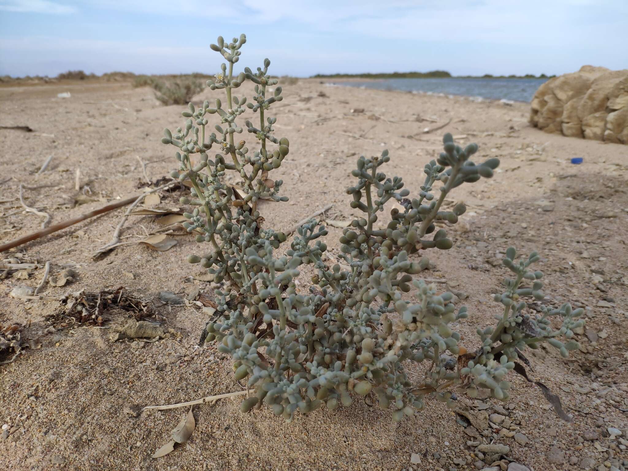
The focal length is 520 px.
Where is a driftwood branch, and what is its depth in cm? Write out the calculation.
Position in the image: (196, 402)
Opposite edges: (143, 409), (246, 392)
Apparent size = √((246 − 143)² + (409 − 392)²) = 104 px
Physical size ≈ 7.8 cm
Distance = focal length × physical size / apparent size = 520 × 7.8 / 104 = 39.0 cm
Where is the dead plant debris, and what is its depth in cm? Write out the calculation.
Position in the image: (98, 308)
Opposite edges: (46, 318), (150, 301)
Apparent size = √((150 − 46)² + (318 − 301)²) = 105 px
Physical size ≈ 8.8 cm
Distance = focal length × physical size / apparent size = 520 × 8.8 / 105 = 43.6 cm
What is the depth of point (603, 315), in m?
0.464
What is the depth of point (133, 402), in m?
0.378
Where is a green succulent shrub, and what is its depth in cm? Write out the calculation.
Position in the image: (341, 301)
Opposite edges: (162, 141), (507, 389)
Apparent size = √((507 − 162)² + (389 − 141)²) = 425 px
Physical size ≈ 28.7 cm
Distance = focal length × physical size / apparent size = 520 × 28.7 / 425 = 35.1 cm
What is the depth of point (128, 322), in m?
0.419
